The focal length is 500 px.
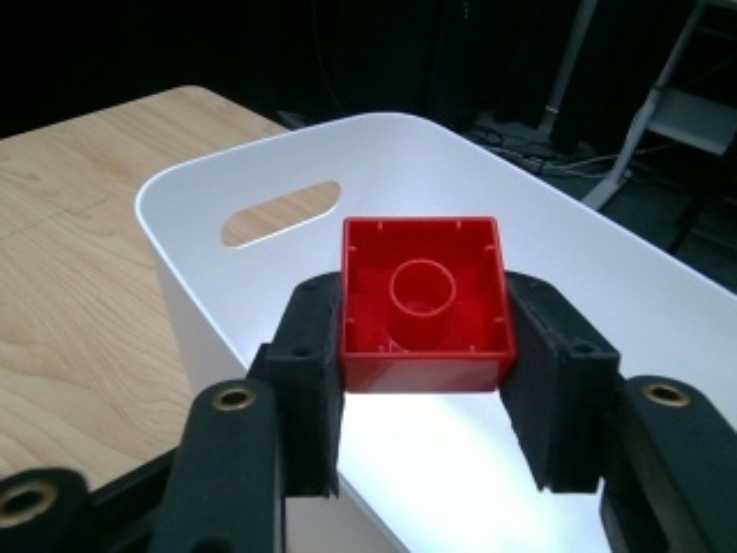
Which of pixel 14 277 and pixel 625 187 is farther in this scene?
pixel 625 187

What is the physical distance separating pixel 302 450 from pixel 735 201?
2.17m

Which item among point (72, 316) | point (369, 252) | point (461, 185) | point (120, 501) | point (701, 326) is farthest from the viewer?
point (72, 316)

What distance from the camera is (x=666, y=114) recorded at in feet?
5.29

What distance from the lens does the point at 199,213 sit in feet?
0.83

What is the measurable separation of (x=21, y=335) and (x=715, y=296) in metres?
0.40

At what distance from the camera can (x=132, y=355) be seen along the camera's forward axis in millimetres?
330

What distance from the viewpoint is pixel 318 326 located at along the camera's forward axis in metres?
0.08

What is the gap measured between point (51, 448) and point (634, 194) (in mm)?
1952

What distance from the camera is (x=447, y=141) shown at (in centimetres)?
28.9

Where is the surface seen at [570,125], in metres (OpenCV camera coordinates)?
(0.784, -0.587, 1.925)

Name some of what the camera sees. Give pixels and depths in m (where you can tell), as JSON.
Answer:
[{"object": "red brick", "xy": [422, 302]}, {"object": "white bin", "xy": [240, 263], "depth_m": 0.291}]

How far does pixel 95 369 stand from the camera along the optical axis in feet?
1.05

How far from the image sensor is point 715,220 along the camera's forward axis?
5.623ft

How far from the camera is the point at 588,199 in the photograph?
1.71m

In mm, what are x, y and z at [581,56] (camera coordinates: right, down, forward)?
(777, -802, 1799)

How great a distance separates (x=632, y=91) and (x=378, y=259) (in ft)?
6.62

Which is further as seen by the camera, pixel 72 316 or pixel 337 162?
pixel 72 316
